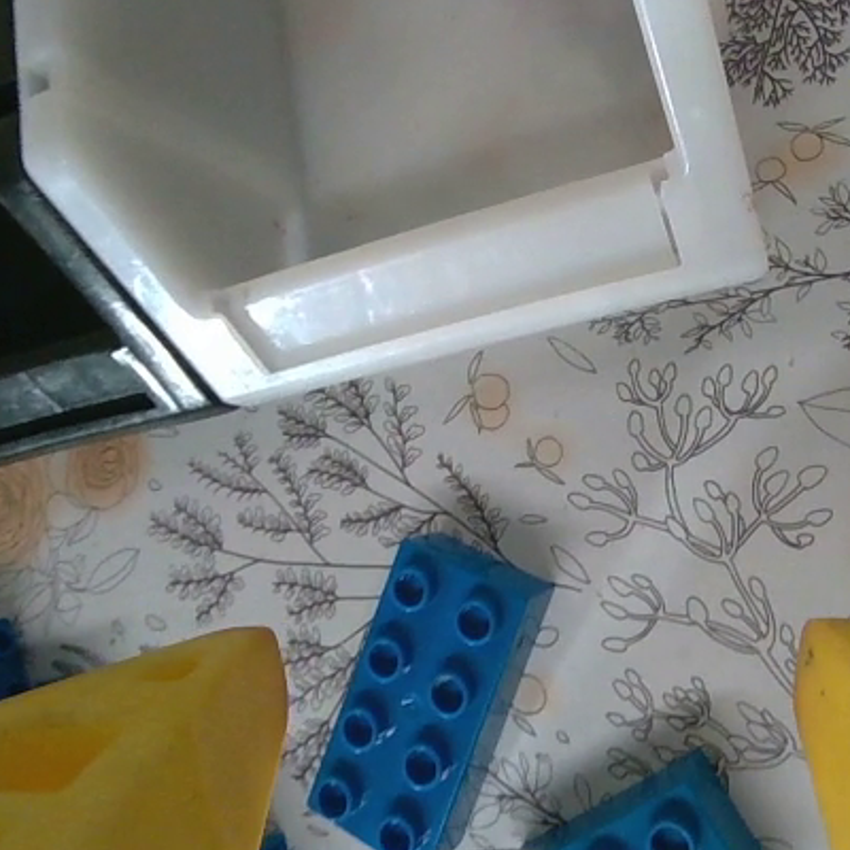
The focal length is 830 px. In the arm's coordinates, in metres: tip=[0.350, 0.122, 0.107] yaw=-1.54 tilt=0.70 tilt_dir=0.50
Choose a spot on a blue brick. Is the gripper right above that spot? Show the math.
Blue brick: at (455, 617)
Going straight down, the gripper lands at: (688, 583)
Offset right in the image ≈ -0.044 m
Offset up in the image ≈ -0.006 m
Image right, in the arm's axes = (cos(yaw), sin(yaw)) = (cos(-1.54), sin(-1.54)) = (0.031, -1.000)
Image up, in the arm's axes = (-sin(yaw), cos(yaw)) = (1.000, 0.031)
Move = offset right * image right + offset up * image up = -0.044 * (0.031, -1.000) + (-0.006) * (1.000, 0.031) = (-0.007, 0.044) m
Target = tip + move = (0.350, 0.122) + (-0.007, 0.044) = (0.343, 0.166) m
Length of the move = sqrt((-0.007)^2 + 0.044^2) = 0.045 m
Lined up (within 0.02 m)? 0.045 >= 0.02, so no
